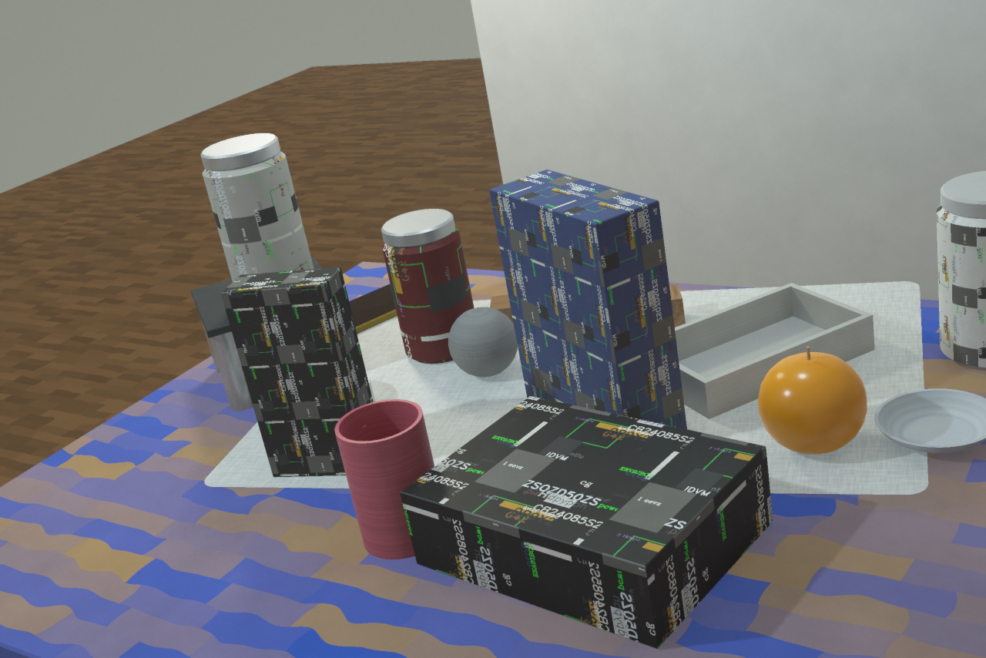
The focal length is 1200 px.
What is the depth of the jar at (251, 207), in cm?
114.1
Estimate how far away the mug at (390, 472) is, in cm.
89.8
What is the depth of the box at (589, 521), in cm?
83.5
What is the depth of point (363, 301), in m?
1.36
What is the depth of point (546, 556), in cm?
77.7
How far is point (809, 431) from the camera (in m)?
0.88
